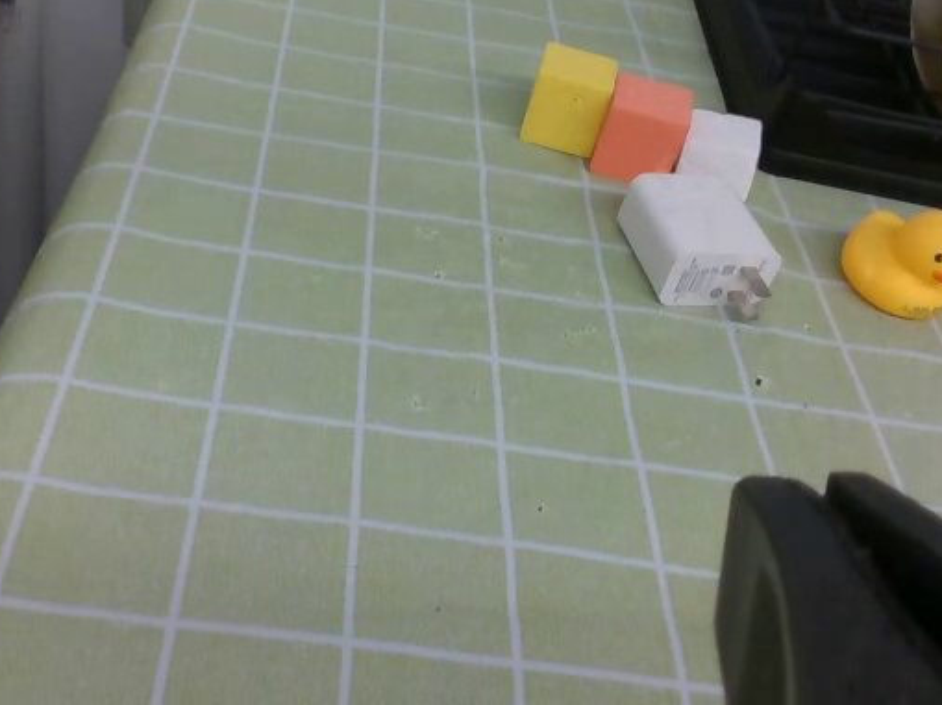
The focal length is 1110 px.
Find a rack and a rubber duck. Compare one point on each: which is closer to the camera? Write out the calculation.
Rack: at (850, 108), depth ≈ 53.5 cm
Rubber duck: at (907, 265), depth ≈ 46.8 cm
Depths: 46.8 < 53.5
Closer: rubber duck
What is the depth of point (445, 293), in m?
0.435
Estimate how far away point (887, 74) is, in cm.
58.8
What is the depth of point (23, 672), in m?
0.288
